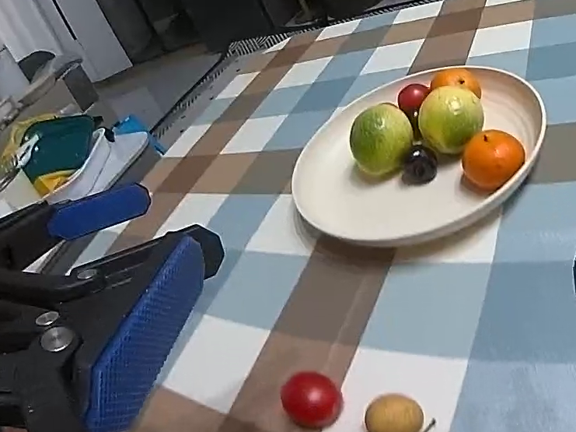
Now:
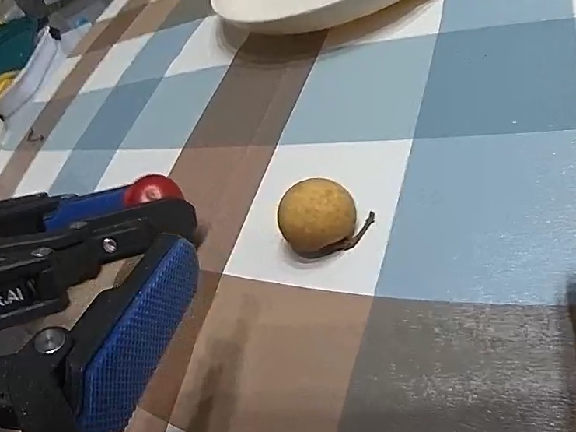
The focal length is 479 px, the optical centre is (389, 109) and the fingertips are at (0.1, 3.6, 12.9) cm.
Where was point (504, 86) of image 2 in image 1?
[542, 321]
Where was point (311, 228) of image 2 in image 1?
out of view
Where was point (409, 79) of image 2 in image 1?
[467, 304]
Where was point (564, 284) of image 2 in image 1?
out of view
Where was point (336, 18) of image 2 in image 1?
[408, 241]
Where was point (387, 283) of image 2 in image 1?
out of view
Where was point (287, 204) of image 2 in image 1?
[373, 413]
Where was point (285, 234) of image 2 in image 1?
[369, 430]
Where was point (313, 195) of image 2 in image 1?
[395, 412]
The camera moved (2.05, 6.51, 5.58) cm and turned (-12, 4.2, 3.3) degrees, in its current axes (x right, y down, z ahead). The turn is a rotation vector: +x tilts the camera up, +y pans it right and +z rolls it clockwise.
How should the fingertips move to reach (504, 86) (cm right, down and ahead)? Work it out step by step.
Same point in image 1: (542, 321)
Lens distortion: too large to triangulate
Depth ≈ 18.7 cm
Right of the camera = (x - centre x) * depth / focal length = (504 - 389) * 18.7 / 479 = 4.5 cm
Down from the camera = (y - centre y) * depth / focal length = (86 - 109) * 18.7 / 479 = -0.9 cm
Offset = (right, down, depth) - fingertips = (4.5, -0.9, 18.7) - (0.1, 3.6, 12.9) = (4.4, -4.5, 5.8) cm
If I closed now, would that point be between the fingertips? no
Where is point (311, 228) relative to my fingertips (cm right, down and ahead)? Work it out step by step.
Same point in image 1: out of view, so can't triangulate
Depth ≈ 14.9 cm
Right of the camera = (x - centre x) * depth / focal length = (311 - 389) * 14.9 / 479 = -2.4 cm
Down from the camera = (y - centre y) * depth / focal length = (228 - 109) * 14.9 / 479 = 3.7 cm
Offset = (right, down, depth) - fingertips = (-2.4, 3.7, 14.9) - (0.1, 3.6, 12.9) = (-2.5, 0.1, 2.0) cm
If I closed now, would that point be between the fingertips? no
